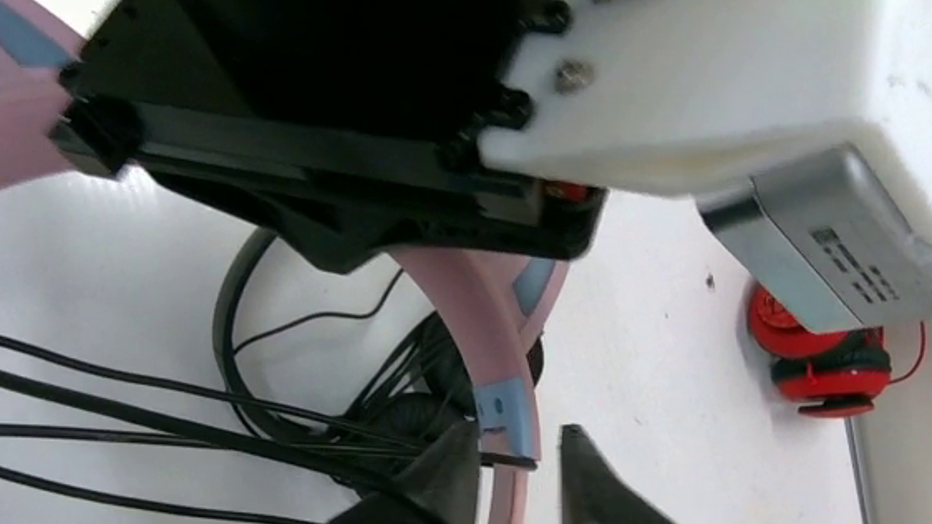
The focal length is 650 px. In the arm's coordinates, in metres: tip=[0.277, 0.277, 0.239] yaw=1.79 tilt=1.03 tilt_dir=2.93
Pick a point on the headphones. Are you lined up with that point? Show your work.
Headphones: pixel (833, 373)
Going straight down, the gripper lands at: (283, 395)
Offset right in the picture ≈ 0.392 m
Offset up in the picture ≈ 0.011 m
Picture right, in the arm's axes = (cos(yaw), sin(yaw)) = (cos(1.79), sin(1.79)) = (-0.217, 0.976)
Picture up, in the arm's axes = (-sin(yaw), cos(yaw)) = (-0.976, -0.217)
Move = offset right * picture right + offset up * picture up = 0.392 * (-0.217, 0.976) + 0.011 * (-0.976, -0.217) = (-0.096, 0.380) m
New position = tip + move = (0.277, 0.277) + (-0.096, 0.380) = (0.181, 0.657) m
Distance to move = sqrt((-0.096)^2 + 0.380^2) = 0.392 m
Lined up (within 0.02 m)? 0.392 >= 0.02, so no
